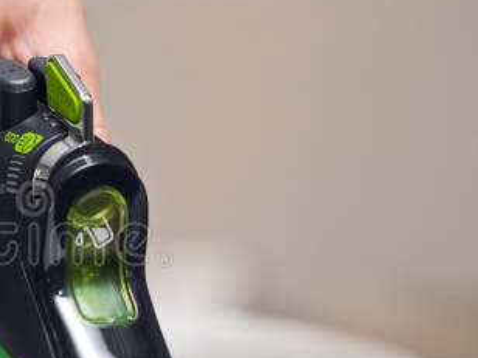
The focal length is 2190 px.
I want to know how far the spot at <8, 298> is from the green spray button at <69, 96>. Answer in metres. about 0.074 metres
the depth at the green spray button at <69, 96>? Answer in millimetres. about 771 millimetres
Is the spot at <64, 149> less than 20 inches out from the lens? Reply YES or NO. NO
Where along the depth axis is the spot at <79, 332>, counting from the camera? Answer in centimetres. about 74.3 centimetres
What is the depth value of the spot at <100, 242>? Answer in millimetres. about 761 millimetres
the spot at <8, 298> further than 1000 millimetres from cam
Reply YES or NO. NO
